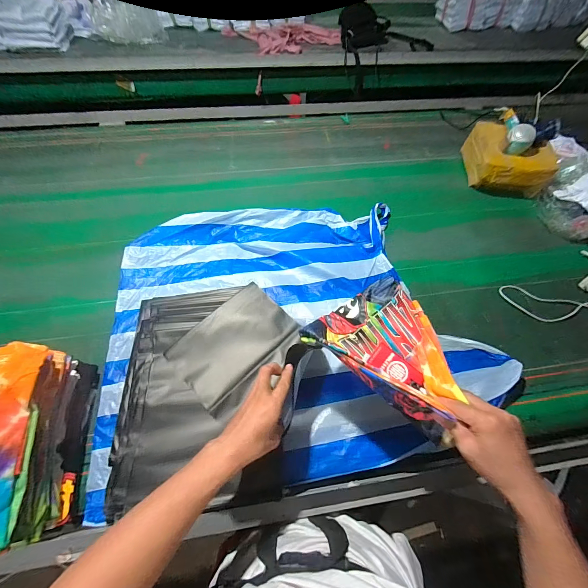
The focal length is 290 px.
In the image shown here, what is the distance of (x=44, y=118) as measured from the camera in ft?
3.64

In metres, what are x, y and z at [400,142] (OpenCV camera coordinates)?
(0.390, -0.553, 1.071)

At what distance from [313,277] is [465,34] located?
1924 mm

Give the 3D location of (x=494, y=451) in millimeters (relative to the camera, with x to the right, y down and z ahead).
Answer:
(239, 187, 348)

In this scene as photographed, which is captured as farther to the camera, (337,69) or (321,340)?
(337,69)

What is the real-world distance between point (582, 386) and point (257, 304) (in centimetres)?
72.4

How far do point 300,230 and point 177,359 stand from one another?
0.45 meters

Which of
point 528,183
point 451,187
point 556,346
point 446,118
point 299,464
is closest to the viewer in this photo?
point 299,464

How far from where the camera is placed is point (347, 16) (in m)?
1.46

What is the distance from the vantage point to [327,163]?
100.5 cm

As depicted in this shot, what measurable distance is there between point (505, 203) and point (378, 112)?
606mm

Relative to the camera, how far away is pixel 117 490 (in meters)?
0.49

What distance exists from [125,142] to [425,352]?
3.888 ft

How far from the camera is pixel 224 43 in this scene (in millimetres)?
1495

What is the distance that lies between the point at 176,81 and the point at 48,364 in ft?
5.08

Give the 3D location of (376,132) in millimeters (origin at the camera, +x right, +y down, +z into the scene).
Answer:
(308, -603, 1100)

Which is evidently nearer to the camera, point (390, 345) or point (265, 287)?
point (390, 345)

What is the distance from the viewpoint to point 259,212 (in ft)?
2.63

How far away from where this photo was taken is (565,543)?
0.31m

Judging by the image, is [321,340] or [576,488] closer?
[321,340]

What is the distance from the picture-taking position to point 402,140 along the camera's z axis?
3.527ft

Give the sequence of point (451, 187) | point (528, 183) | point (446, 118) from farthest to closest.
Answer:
point (446, 118) → point (451, 187) → point (528, 183)

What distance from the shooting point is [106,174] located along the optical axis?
97.1 centimetres
